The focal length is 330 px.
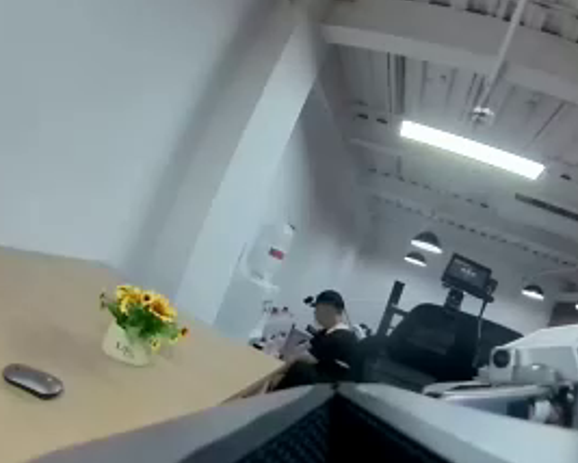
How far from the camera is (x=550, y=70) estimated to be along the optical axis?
1399 mm

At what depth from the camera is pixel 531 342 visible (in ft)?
0.82

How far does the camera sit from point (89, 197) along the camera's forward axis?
1.28m

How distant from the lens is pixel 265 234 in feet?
7.85

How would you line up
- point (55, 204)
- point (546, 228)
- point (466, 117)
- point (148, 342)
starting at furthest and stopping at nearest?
point (546, 228) → point (466, 117) → point (55, 204) → point (148, 342)

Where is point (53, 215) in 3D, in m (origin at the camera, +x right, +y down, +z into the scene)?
(-0.925, -0.063, 1.148)

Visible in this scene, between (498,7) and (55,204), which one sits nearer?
(55,204)

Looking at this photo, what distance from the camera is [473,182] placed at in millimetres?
3631

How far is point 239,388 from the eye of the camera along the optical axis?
0.82m

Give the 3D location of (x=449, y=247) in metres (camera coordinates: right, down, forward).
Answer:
(2.256, 0.232, 4.282)

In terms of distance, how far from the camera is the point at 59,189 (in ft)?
3.75

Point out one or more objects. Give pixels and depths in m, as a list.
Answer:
- mouse [31,379]: 0.455 m

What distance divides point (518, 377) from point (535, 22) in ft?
7.41

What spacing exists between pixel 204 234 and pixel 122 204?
1.456 ft

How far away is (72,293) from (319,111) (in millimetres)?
2720

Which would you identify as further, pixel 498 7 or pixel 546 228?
pixel 546 228

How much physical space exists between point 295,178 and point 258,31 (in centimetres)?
159.1

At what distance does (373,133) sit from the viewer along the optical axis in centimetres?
369.8
